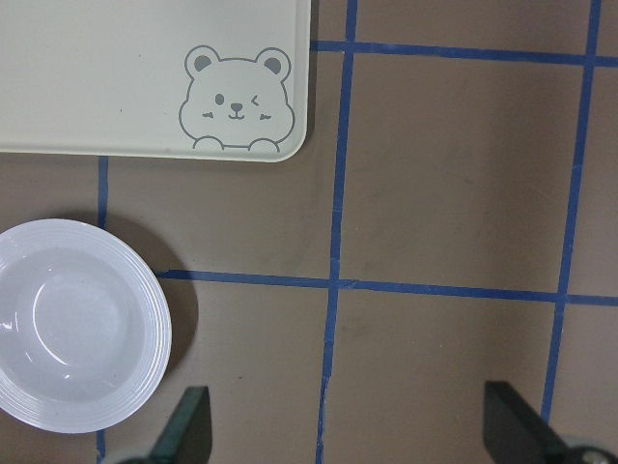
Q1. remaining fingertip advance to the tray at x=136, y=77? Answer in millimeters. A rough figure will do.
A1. 306

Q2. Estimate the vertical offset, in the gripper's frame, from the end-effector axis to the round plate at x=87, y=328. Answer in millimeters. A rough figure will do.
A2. down 78

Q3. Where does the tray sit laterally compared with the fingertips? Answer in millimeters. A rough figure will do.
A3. left 186

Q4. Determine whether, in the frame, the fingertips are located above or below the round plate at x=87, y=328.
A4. below

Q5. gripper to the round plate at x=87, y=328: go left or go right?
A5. left

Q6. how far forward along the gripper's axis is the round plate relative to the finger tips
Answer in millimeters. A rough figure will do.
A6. 306

